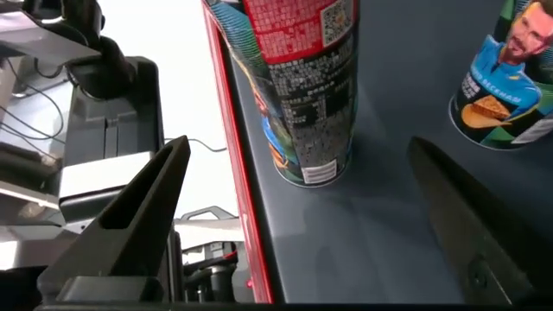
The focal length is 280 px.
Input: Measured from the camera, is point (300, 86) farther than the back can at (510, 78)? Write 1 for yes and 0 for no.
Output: 0
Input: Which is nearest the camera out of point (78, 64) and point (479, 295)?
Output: Point (479, 295).
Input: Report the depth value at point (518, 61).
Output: Around 0.160 m.
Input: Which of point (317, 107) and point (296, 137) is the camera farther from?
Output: Point (296, 137).
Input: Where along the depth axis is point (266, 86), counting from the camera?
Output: Around 0.119 m.
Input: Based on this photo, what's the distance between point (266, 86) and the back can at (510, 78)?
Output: Around 0.154 m.
